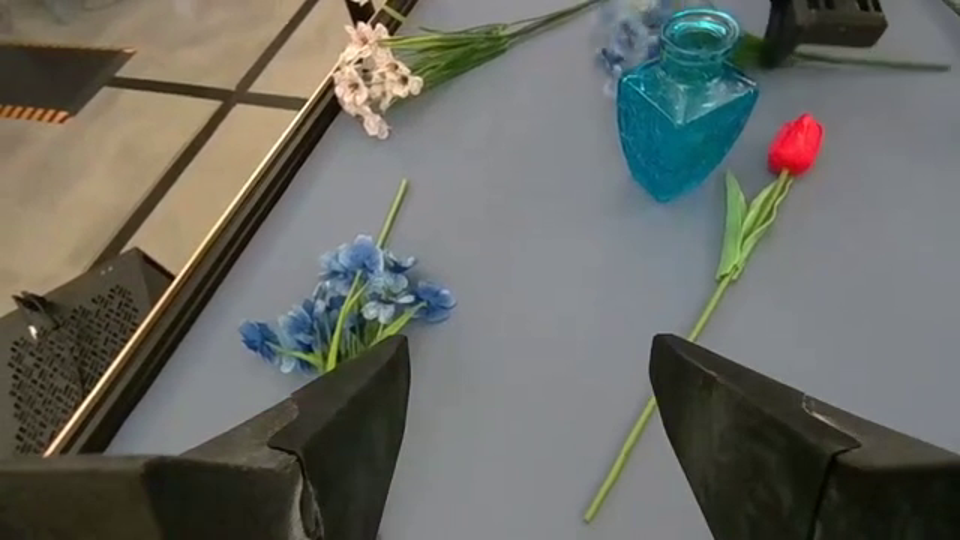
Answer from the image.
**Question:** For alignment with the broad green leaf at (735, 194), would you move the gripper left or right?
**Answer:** The broad green leaf at (735, 194) lies to the gripper's right.

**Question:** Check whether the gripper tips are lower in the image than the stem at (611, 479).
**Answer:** No.

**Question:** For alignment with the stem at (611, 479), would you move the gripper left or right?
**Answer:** The stem at (611, 479) lies to the gripper's right.

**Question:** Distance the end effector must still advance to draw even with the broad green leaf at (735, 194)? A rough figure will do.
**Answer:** The approach-axis offset between the TCP and the broad green leaf at (735, 194) is 11 in.

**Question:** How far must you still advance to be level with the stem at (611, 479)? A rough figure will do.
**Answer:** Along the tool axis, the stem at (611, 479) sits beyond the tool tip by 5 in.

